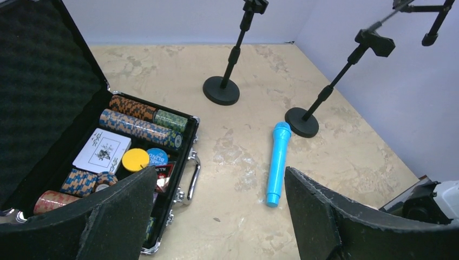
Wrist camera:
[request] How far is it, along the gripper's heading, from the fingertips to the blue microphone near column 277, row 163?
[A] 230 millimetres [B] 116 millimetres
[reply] A
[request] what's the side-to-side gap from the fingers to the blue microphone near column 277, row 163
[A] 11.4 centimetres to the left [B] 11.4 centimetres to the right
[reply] B
